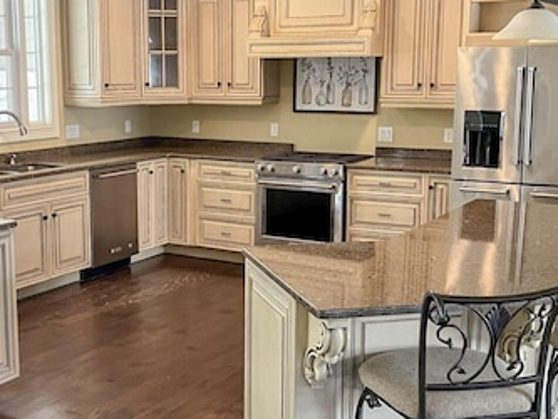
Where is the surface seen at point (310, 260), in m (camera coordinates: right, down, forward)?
(0.11, 0.17, 2.87)

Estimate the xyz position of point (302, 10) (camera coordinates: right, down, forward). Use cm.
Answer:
(16, -142, 593)

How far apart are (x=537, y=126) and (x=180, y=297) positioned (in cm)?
243

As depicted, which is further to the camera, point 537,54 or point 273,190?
point 273,190

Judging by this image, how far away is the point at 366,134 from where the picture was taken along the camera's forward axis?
6288 mm

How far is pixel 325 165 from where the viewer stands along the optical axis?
229 inches

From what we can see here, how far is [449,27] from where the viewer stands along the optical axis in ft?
18.6

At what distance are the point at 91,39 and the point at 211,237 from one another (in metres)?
1.75

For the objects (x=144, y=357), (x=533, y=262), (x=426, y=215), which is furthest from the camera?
(x=426, y=215)

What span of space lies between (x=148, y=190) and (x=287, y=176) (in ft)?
3.64

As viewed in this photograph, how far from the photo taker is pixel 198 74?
6.53 metres

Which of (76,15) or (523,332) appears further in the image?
(76,15)

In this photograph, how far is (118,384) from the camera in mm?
3884

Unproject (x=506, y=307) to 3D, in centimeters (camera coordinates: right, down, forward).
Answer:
(66, 29, 251)

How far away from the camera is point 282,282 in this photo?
8.49 feet

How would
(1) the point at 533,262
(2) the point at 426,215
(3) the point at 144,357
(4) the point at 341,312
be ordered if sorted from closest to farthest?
1. (4) the point at 341,312
2. (1) the point at 533,262
3. (3) the point at 144,357
4. (2) the point at 426,215

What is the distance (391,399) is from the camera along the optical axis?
2.38 meters

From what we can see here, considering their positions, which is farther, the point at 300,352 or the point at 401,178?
the point at 401,178

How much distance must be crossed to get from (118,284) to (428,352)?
3569mm

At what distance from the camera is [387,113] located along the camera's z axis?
618 centimetres

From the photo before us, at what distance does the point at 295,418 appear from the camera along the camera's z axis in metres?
2.61

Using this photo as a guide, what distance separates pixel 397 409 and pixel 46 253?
353 centimetres

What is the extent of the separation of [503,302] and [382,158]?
3.98m
